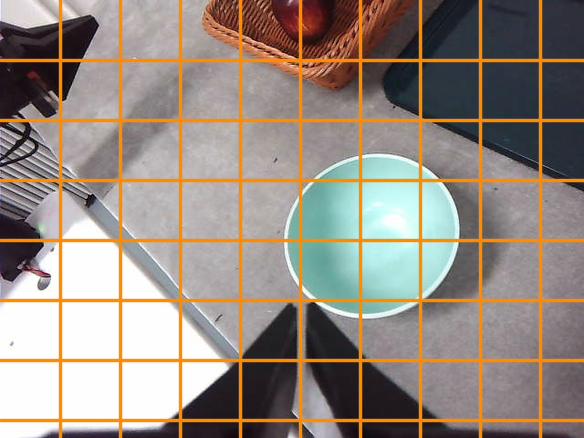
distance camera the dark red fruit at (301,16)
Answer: 15.6 in
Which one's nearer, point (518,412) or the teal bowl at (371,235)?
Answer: point (518,412)
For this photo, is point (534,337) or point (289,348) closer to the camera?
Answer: point (289,348)
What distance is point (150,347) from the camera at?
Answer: 14.7 in
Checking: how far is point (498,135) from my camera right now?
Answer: 12.8 in
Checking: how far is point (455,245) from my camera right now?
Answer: 10.2 in
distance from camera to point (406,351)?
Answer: 11.6 in
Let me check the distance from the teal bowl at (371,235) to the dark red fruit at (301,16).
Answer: 8.8 in
